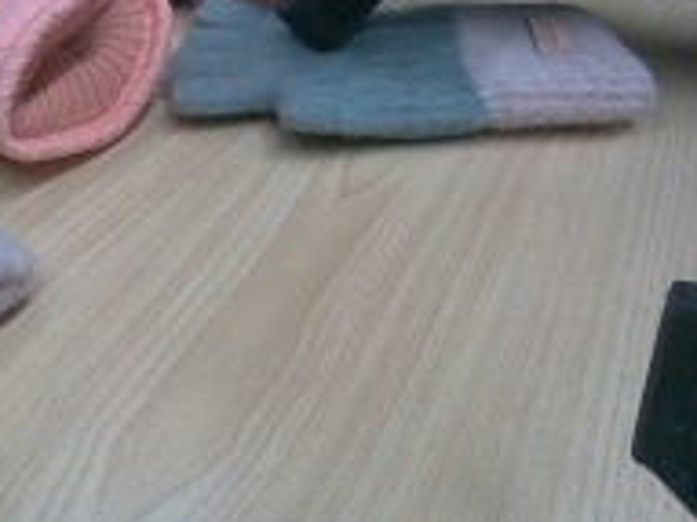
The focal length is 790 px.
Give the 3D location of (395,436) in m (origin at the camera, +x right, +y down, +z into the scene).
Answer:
(0.009, 0.037, 0.169)

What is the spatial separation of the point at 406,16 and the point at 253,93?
7.4cm

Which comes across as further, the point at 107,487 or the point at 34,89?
the point at 34,89

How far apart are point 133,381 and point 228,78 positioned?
0.142 meters

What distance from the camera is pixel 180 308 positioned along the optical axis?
19.6cm

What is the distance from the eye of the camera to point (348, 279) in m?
0.210

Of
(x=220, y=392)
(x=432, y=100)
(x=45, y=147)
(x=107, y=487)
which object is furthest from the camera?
(x=432, y=100)

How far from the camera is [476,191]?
24.8 centimetres

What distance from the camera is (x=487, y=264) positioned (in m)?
0.219

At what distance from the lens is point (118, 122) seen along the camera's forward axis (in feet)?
0.827

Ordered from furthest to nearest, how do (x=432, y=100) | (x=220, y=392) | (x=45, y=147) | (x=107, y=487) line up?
(x=432, y=100)
(x=45, y=147)
(x=220, y=392)
(x=107, y=487)

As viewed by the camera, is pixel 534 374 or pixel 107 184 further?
pixel 107 184

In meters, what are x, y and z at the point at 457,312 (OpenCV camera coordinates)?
(0.026, 0.013, 0.203)

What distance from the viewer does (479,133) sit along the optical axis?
0.277m

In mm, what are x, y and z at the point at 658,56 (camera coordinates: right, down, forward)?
(116, -78, 334)

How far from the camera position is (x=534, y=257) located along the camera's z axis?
222mm

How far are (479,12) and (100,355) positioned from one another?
207mm

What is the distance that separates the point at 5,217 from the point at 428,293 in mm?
124

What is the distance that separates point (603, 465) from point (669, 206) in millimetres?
104

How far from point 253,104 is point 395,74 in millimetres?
49

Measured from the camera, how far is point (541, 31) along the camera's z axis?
300mm

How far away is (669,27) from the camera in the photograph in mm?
359

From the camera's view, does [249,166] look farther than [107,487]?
Yes
